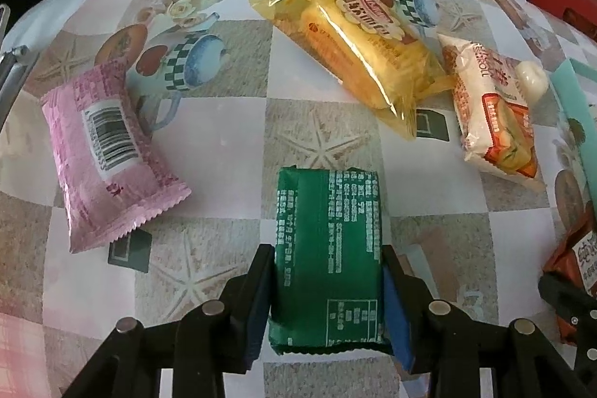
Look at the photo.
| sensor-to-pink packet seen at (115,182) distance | 9.7 cm. |
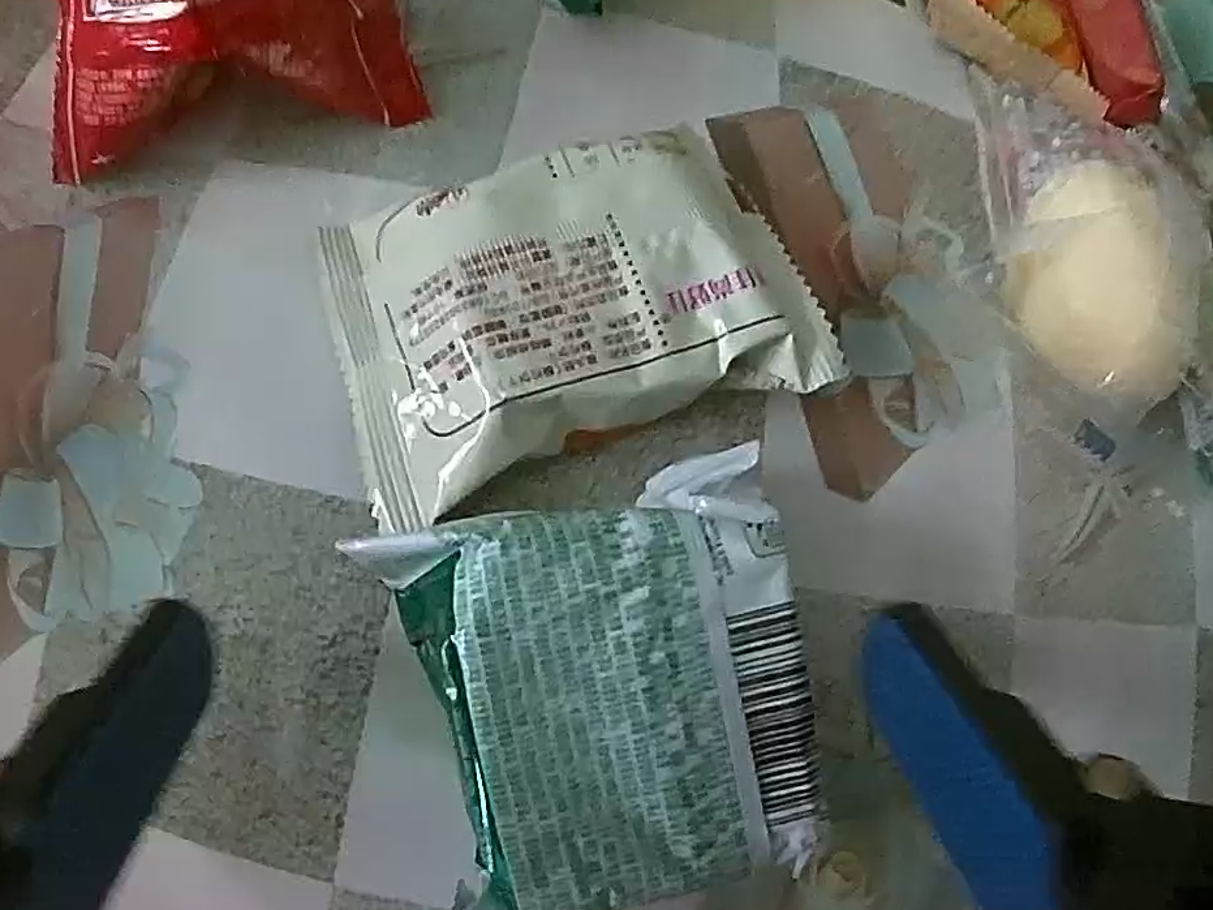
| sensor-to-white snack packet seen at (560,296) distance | 13.5 cm. |
